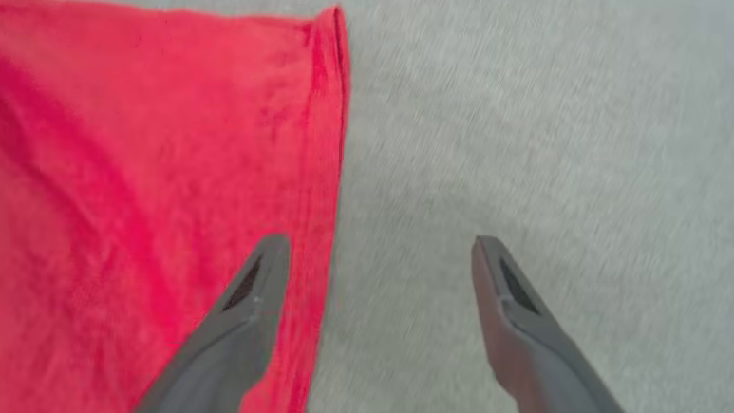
depth reading for point (55, 249) (cm)	18
distance camera to point (503, 203) (cm)	23
dist point (131, 328) to point (503, 203) (cm)	17
lens-to-point (131, 328) distance (cm)	18
lens-to-point (212, 287) distance (cm)	19
